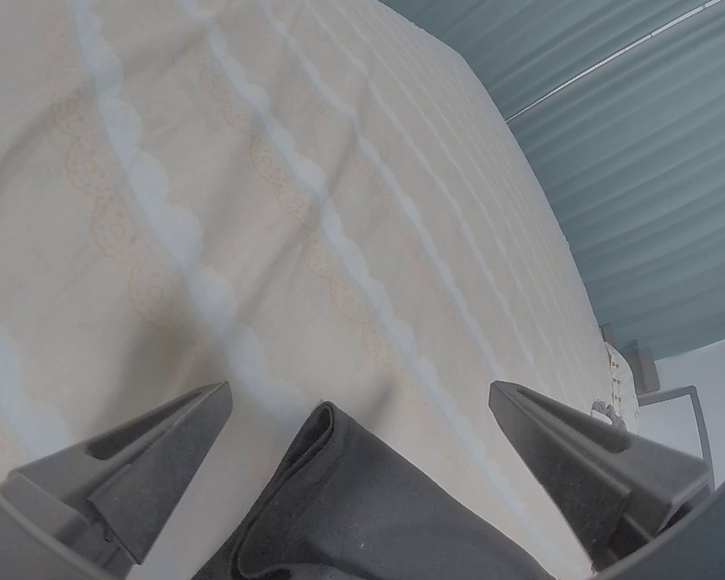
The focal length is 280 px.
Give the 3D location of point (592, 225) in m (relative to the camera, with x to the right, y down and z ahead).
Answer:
(1.084, -0.271, 1.073)

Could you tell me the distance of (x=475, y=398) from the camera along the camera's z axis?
20.7cm

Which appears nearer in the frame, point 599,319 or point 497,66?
point 497,66

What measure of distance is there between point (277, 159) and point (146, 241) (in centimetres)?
8.1

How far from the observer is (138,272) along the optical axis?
8.3cm

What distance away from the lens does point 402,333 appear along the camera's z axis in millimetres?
170

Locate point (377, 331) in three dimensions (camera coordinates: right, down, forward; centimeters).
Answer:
(0.8, 2.3, 15.7)

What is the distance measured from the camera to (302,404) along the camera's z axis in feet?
0.382

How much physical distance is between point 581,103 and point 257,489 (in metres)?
1.515

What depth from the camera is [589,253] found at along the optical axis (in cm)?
113.4

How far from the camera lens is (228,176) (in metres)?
0.116

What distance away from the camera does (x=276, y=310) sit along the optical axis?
0.391 ft

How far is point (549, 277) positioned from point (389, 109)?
470 mm

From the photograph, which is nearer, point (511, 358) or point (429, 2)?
point (511, 358)

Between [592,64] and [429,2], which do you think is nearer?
[592,64]

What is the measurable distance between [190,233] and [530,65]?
1.480m

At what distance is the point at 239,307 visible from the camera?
0.108 m

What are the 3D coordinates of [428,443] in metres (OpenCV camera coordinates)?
(0.039, 0.094, 0.160)

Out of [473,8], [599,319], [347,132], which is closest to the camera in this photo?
[347,132]

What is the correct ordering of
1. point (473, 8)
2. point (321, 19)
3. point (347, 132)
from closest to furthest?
point (347, 132) → point (321, 19) → point (473, 8)

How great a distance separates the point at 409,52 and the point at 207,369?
0.540 m

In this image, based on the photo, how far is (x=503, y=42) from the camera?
890 mm

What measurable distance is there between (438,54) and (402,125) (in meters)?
0.561
